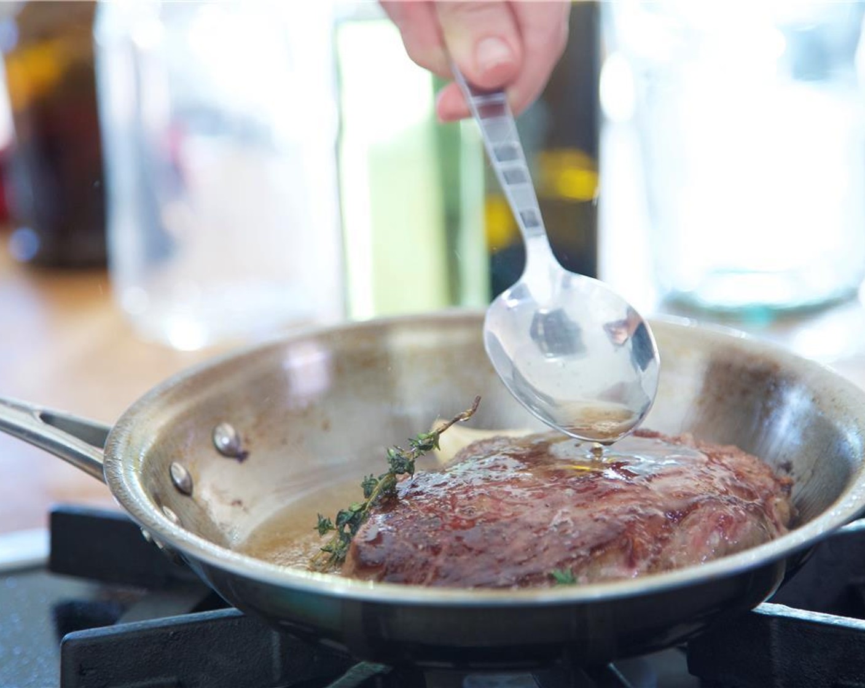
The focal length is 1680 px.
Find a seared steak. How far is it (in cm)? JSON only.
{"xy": [571, 514], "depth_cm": 49.2}
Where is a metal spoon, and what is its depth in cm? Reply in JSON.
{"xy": [559, 316], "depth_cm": 61.2}
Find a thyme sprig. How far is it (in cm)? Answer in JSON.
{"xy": [376, 493], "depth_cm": 51.9}
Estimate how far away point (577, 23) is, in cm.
80.3
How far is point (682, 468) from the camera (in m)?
0.52
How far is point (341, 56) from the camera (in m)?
0.81
